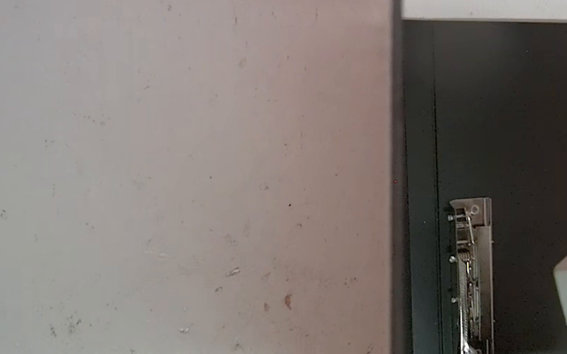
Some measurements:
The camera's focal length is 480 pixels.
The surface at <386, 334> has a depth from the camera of 11.3 in.
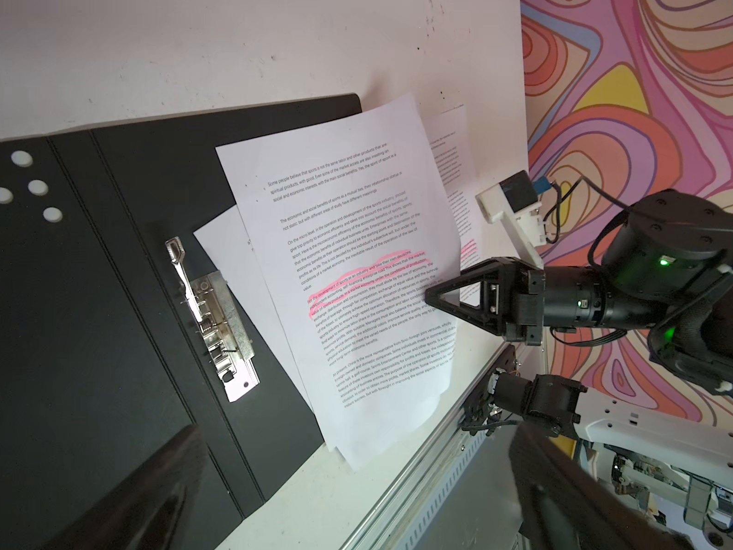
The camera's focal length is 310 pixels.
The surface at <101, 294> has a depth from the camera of 7.3 in.
